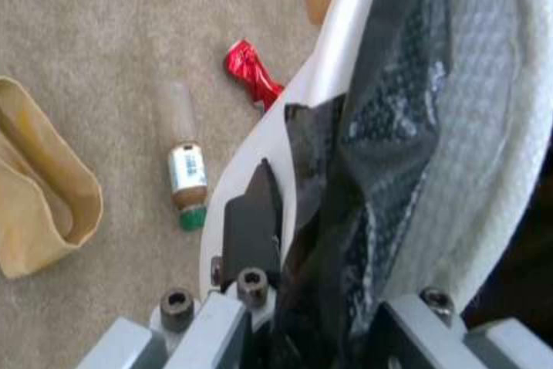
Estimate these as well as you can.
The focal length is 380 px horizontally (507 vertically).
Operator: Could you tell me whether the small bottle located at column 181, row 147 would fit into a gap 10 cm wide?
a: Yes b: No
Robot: a
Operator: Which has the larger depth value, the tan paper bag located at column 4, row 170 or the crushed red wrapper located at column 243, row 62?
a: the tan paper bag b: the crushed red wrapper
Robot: b
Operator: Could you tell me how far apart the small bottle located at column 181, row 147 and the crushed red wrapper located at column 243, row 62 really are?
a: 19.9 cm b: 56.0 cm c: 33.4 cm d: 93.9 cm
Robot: a
